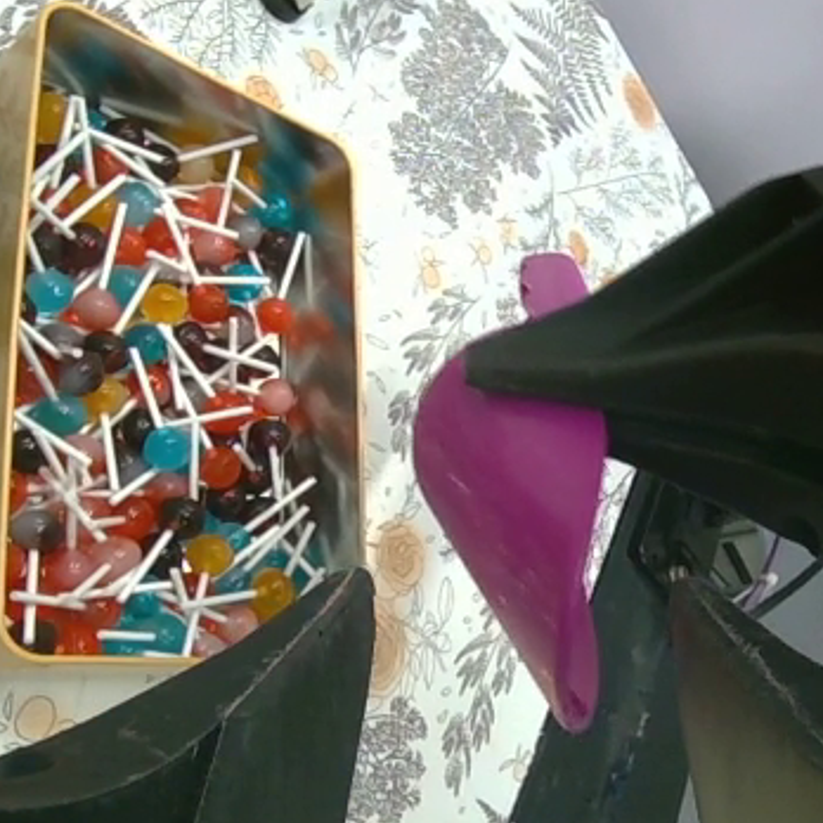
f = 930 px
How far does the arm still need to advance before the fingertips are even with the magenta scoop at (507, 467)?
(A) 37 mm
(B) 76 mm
(A) 37 mm
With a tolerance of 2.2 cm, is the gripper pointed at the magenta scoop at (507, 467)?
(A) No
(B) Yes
(B) Yes
